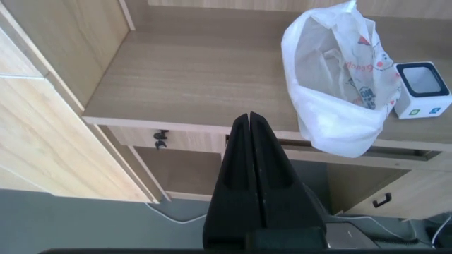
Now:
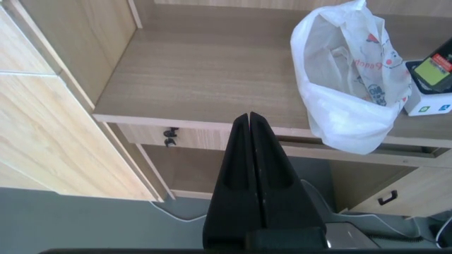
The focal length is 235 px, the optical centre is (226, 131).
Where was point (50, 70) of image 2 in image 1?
[37, 73]
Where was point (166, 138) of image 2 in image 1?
[156, 140]
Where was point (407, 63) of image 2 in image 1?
[398, 66]
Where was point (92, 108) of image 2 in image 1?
[82, 110]
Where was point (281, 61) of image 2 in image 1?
[273, 63]
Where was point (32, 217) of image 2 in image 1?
[26, 219]
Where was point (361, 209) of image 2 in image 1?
[356, 211]
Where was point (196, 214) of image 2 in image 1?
[192, 215]
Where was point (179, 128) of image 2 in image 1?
[169, 131]
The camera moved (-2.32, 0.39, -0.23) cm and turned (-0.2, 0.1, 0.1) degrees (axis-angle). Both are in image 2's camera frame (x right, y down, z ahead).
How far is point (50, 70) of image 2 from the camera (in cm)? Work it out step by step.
In image 1: (37, 73)
Lens distortion: small
Corrected for the turn = (37, 73) rotated by (0.2, -0.1, -0.1) degrees = (36, 72)
Disparity in x = 36 − 50 = -14 px
Pixels from centre = 36 − 226 = -190 px
Depth = (focal length × move right − pixels from centre × move ahead) / disparity = (235 × (-2.32) − (-190) × (-0.23)) / (-14) = (-545.2 − 43.7) / (-14) = -588.9 / (-14) = 42.1 cm
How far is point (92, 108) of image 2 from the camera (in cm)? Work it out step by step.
In image 1: (82, 110)
Lens distortion: small
Corrected for the turn = (82, 110) rotated by (0.2, -0.1, -0.1) degrees = (81, 109)
Disparity in x = 81 − 92 = -11 px
Pixels from centre = 81 − 226 = -145 px
Depth = (focal length × move right − pixels from centre × move ahead) / disparity = (235 × (-2.32) − (-145) × (-0.23)) / (-11) = (-545.2 − 33.35) / (-11) = -578.55 / (-11) = 52.6 cm
